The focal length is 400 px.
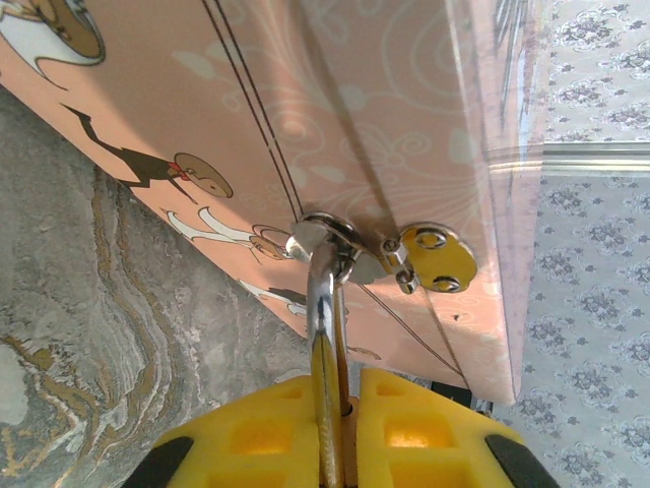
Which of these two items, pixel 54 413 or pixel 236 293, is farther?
pixel 236 293

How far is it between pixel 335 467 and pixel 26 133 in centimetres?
9.3

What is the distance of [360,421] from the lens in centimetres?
7.0

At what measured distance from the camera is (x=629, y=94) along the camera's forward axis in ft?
1.766

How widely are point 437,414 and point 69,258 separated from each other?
3.58 inches

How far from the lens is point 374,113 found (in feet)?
0.171

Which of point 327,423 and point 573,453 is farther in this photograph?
point 573,453

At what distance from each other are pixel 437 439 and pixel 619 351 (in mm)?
657

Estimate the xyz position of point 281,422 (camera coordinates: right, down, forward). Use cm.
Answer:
(-0.8, 3.1, 6.8)

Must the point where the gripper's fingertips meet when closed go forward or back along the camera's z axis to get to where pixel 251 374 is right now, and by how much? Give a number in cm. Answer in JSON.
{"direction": "forward", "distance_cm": 6.8}

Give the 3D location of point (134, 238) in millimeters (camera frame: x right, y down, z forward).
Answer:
(-55, -2, 111)

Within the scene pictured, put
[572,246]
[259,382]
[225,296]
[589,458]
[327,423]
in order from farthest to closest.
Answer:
[572,246]
[589,458]
[259,382]
[225,296]
[327,423]

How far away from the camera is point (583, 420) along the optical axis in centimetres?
56.6

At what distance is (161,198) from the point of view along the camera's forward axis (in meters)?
0.099

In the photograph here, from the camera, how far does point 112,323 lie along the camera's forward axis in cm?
10.8

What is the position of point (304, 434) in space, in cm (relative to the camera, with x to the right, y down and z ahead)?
(-0.4, 3.1, 6.5)

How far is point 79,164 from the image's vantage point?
0.315ft

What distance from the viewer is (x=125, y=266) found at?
0.360ft

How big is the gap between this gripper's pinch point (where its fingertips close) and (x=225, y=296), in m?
0.066

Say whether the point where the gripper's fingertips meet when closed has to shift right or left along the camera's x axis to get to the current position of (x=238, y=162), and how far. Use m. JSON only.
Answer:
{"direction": "left", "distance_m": 0.018}

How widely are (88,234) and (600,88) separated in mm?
653

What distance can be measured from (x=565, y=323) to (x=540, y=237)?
14.8 cm

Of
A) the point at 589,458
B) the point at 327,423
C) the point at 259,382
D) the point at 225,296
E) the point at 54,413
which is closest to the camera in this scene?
the point at 327,423

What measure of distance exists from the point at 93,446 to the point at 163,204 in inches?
2.72

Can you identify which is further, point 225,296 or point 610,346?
point 610,346

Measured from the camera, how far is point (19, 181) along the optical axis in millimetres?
86

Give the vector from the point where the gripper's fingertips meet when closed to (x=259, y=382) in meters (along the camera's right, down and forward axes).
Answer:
(-0.031, 0.023, 0.074)
